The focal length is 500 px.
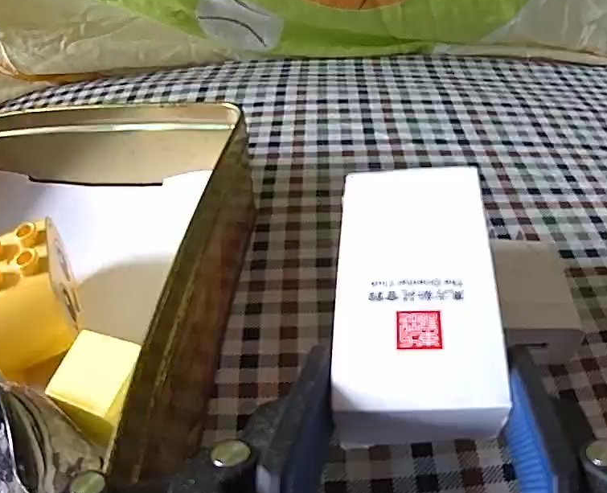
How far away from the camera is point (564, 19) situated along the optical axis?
0.328 meters

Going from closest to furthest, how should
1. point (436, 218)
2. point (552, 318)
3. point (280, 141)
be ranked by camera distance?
point (436, 218) < point (552, 318) < point (280, 141)

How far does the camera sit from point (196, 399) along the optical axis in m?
0.149

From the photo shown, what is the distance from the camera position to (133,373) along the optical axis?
4.49 inches

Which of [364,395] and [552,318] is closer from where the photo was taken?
[364,395]

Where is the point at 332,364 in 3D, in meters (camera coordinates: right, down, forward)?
(0.006, 0.027, 0.111)

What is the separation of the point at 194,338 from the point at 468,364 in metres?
0.083

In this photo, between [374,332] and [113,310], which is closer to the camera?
[374,332]

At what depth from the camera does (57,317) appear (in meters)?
0.147

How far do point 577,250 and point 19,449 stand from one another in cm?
23.1

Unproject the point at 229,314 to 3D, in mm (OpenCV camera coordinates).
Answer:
(-29, 26, 189)

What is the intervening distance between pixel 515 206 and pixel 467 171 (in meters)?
0.107

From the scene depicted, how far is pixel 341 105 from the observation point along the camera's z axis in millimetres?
308

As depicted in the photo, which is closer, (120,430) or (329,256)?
(120,430)

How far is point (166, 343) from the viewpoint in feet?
0.422

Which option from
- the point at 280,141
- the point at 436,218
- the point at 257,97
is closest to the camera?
the point at 436,218

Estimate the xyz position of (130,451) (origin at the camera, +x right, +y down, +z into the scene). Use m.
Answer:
(-0.043, 0.047, 0.105)

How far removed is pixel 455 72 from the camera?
13.67 inches

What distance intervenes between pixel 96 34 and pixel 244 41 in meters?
0.120

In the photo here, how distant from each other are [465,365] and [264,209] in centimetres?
15.2

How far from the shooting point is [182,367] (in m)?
0.139

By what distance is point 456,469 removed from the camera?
13.6cm

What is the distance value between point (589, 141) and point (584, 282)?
0.450 ft
